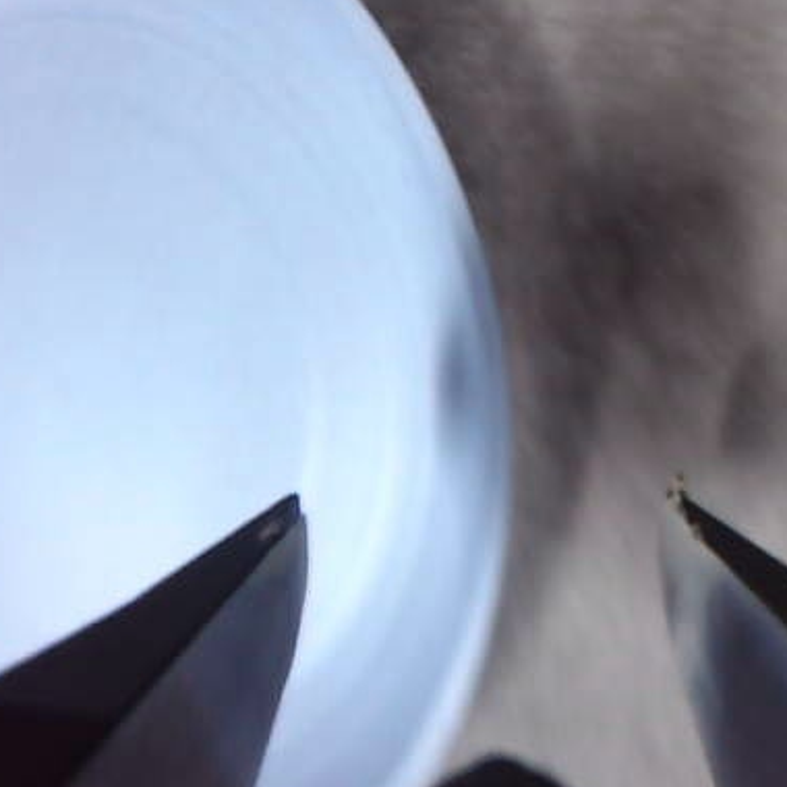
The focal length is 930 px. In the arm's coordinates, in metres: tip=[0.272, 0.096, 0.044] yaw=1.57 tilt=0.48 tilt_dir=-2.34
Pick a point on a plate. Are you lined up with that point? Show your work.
Plate: at (148, 274)
Going straight down, the gripper lands at: (562, 508)
Error right in the image ≈ -0.079 m
Error up in the image ≈ 0.039 m
Image right, in the arm's axes = (cos(yaw), sin(yaw)) = (cos(1.57), sin(1.57)) = (0.001, 1.000)
Image up, in the arm's axes = (-sin(yaw), cos(yaw)) = (-1.000, 0.001)
Move = error right * image right + error up * image up = -0.079 * (0.001, 1.000) + 0.039 * (-1.000, 0.001) = (-0.039, -0.079) m
Goal = tip + move = (0.272, 0.096) + (-0.039, -0.079) = (0.233, 0.017) m
Distance to move = sqrt((-0.039)^2 + (-0.079)^2) = 0.088 m
Lined up (within 0.02 m)? 0.088 >= 0.02, so no
